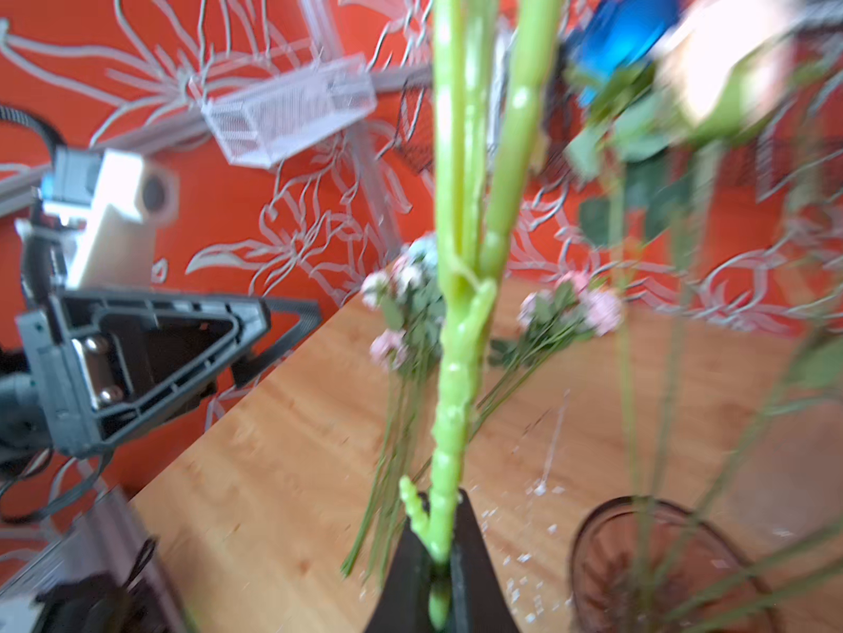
**In a left-to-right mirrored copy of this picture, which half holds the pink peony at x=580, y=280: left or right?**
left

**A shout from the camera bounces off each object. Which of the vase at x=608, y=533 or the pink peony sends its echo back quicker?**
the vase

**Would the pink bloom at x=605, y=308 need a longer hook than the vase to pull it in to the camera?**
yes

